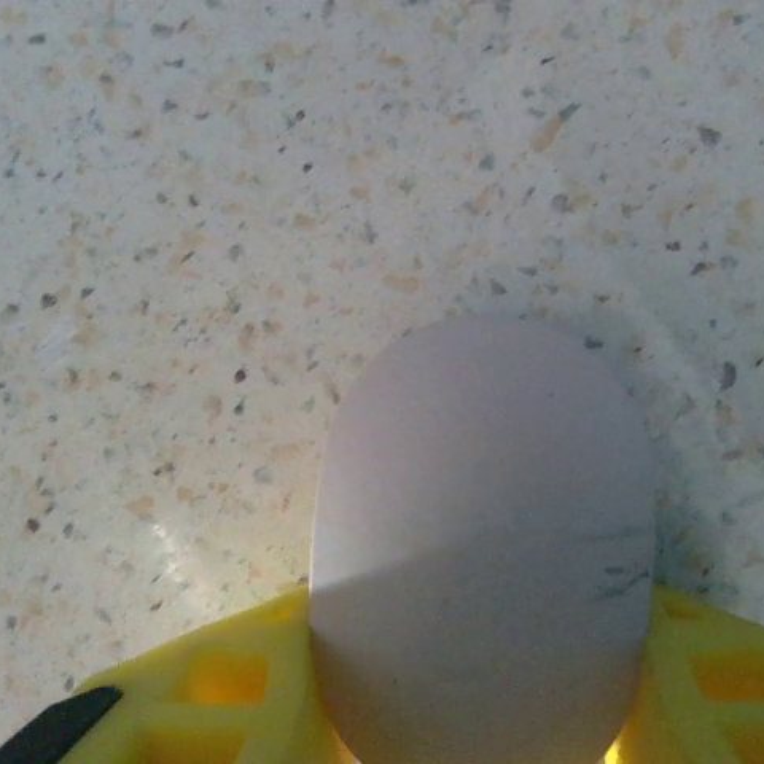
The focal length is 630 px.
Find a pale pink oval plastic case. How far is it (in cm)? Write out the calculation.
Position in the image: (484, 540)
Opposite edges: (313, 537), (652, 545)
Apparent size = √((652 - 313)² + (545 - 537)²) = 339 px
True size ≈ 3.9 cm
Distance from the camera = focal length × true size / apparent size = 630 × 3.9 / 339 = 7.2 cm
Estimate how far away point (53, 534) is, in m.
0.106
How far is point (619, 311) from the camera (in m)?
0.094
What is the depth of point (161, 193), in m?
0.103
